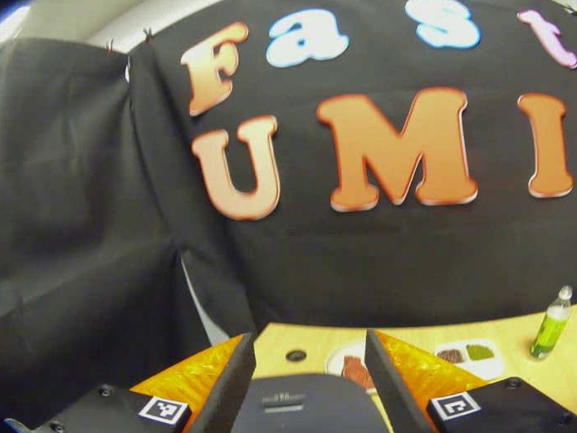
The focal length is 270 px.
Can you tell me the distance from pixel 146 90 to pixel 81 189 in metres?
0.530

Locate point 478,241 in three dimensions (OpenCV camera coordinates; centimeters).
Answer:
(46.6, 6.4, 52.7)

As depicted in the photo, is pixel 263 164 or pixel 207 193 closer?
pixel 263 164

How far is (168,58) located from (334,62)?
0.680 meters

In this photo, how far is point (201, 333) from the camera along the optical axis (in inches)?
40.87

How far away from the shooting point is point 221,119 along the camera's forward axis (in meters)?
0.745

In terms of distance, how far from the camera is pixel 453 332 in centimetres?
54.1

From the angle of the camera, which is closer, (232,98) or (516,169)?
(516,169)

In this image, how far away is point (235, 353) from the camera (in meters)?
0.118

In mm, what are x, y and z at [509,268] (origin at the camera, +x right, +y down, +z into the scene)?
(562, 144, 490)

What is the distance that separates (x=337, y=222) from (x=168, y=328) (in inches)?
31.05

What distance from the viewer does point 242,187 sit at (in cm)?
78.0

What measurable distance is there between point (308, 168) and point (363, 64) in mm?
338

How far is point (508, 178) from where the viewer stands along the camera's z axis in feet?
1.503

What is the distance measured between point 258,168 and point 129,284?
57.9 centimetres

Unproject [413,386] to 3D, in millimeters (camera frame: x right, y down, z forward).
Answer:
(52, 80, 79)

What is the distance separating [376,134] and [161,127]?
2.486 feet

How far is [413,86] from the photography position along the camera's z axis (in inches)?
19.36

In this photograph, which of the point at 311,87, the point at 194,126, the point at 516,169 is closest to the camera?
the point at 516,169

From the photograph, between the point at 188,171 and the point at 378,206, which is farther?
the point at 188,171

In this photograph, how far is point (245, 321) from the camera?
103.9 cm

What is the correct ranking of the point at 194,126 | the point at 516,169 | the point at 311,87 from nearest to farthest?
the point at 516,169, the point at 311,87, the point at 194,126

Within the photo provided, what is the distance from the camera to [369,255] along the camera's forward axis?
2.155ft
